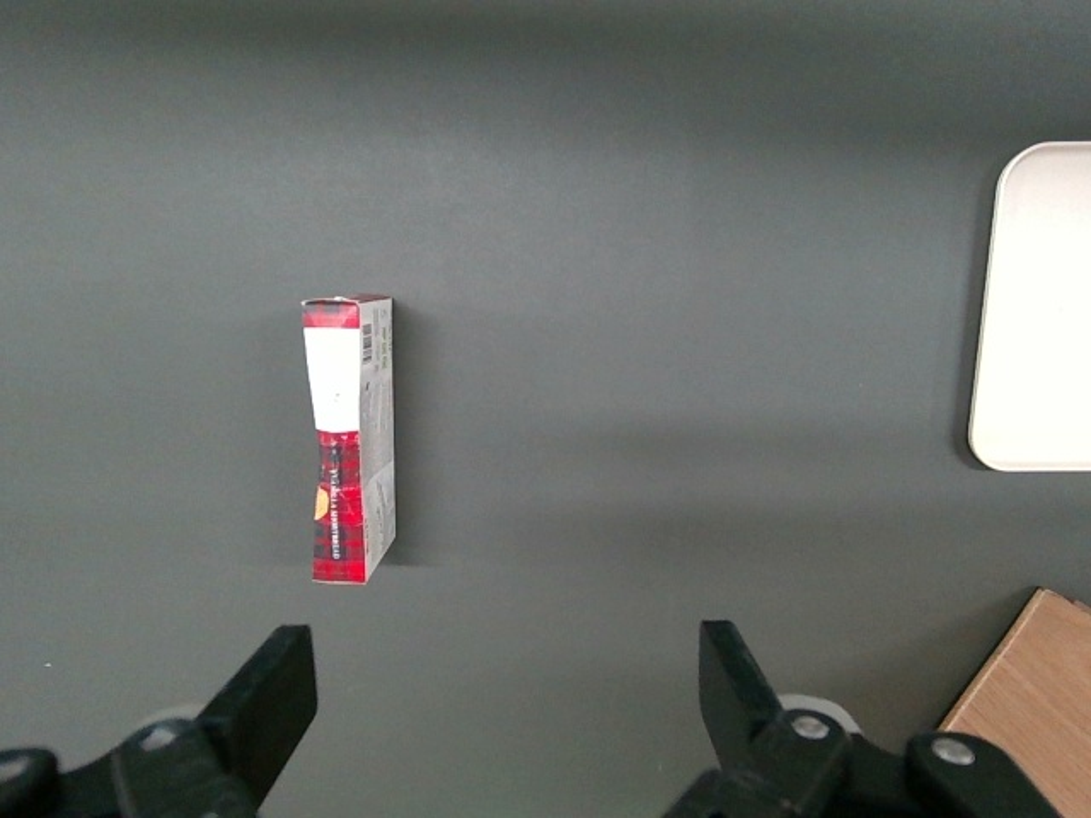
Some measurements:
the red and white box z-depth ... 17 inches.
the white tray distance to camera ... 21 inches.
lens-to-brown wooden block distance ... 21 inches.
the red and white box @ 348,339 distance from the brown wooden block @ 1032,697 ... 24 inches.
